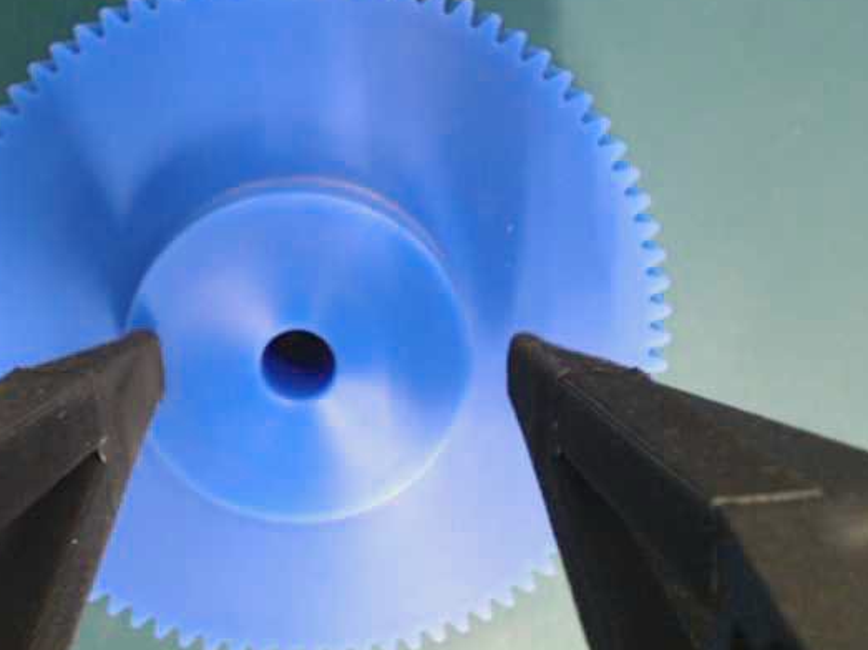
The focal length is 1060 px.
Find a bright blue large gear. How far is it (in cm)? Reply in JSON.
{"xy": [297, 320], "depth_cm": 15.9}
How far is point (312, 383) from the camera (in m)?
0.167
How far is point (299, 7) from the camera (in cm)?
15.6
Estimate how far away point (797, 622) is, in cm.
8.9
